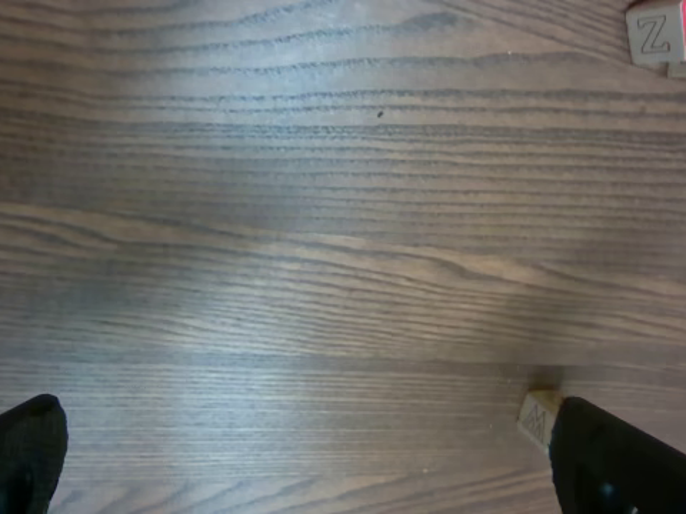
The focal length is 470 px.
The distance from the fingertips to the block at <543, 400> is 28.7cm.
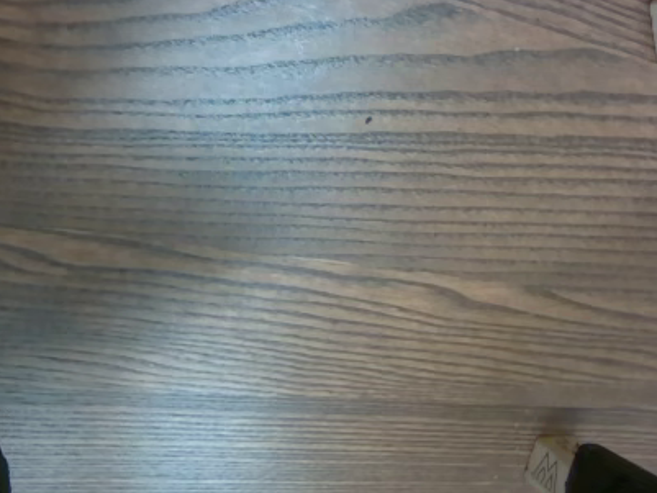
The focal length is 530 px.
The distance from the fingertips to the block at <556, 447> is 29.0cm.
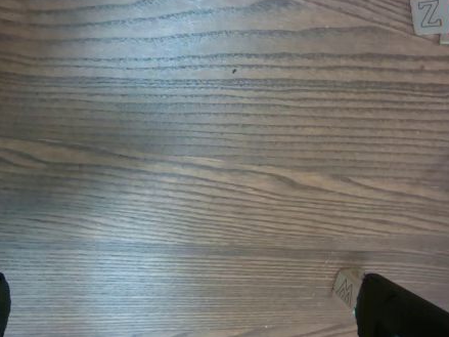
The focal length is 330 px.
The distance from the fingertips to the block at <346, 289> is 29.6cm.
